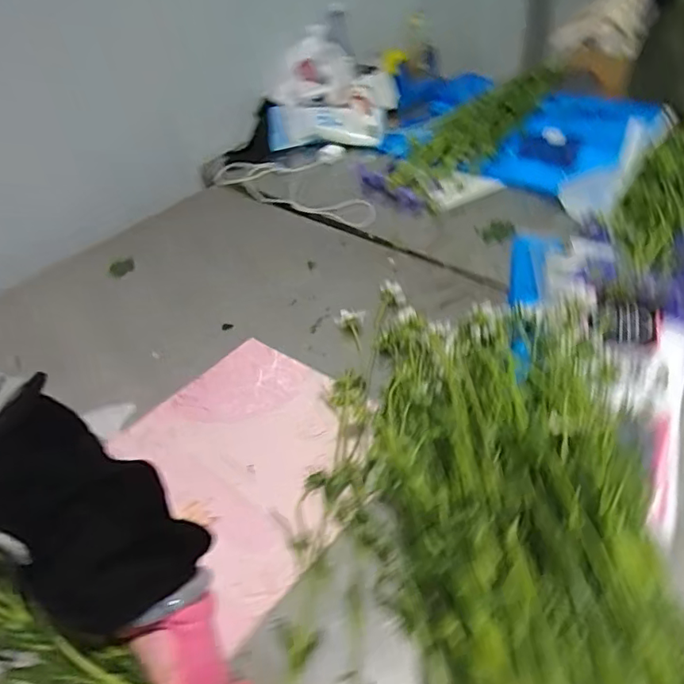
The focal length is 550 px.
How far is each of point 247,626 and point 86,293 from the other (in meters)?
0.776

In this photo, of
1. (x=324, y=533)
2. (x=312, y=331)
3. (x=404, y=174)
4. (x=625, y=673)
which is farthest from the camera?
(x=404, y=174)

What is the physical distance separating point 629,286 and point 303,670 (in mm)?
750

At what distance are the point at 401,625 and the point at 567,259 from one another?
2.320 feet

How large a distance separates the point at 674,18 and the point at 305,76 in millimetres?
1032

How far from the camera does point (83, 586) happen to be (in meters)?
0.394

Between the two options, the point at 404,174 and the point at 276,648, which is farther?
the point at 404,174

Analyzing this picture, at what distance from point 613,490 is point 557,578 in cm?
11.0

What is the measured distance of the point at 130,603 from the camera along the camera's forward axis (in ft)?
1.302

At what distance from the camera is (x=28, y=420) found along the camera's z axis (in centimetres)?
40.8

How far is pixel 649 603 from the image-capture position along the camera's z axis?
0.485 meters

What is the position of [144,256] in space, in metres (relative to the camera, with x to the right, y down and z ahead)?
(-0.416, -0.182, 1.222)

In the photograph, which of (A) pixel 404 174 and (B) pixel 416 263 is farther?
(A) pixel 404 174

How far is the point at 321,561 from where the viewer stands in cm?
62.9

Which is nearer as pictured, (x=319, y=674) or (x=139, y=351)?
(x=319, y=674)

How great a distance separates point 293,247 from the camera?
116.3 cm

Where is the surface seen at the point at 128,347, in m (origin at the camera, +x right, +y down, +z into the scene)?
(-0.360, 0.011, 0.976)

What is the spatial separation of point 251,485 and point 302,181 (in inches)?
35.36

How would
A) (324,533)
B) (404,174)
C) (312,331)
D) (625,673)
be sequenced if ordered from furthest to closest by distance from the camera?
(404,174)
(312,331)
(324,533)
(625,673)

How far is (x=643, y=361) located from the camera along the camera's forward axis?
2.611 feet

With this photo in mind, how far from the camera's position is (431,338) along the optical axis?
2.784ft

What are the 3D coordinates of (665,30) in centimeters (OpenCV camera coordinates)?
(89.2, -85.8, 145.2)

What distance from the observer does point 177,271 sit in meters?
1.176
